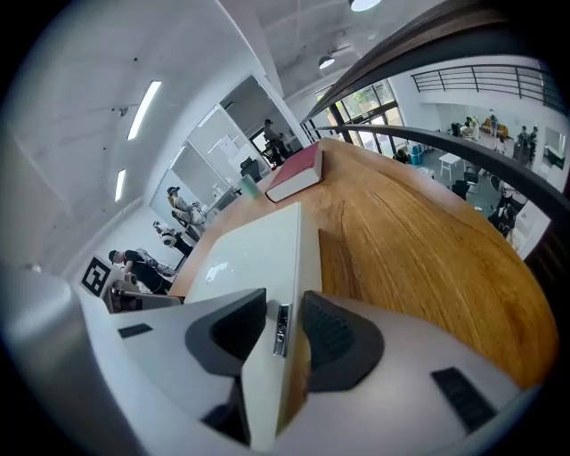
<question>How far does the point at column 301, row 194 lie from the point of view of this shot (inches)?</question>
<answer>Close to 14.3in.</answer>
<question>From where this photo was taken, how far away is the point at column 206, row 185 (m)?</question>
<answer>Maybe 3.131m.</answer>
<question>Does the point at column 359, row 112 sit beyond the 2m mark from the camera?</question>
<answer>Yes.</answer>
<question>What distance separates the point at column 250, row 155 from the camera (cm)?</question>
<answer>Roughly 266.5cm from the viewpoint.</answer>
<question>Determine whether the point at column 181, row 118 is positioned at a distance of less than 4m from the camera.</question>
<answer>Yes.</answer>
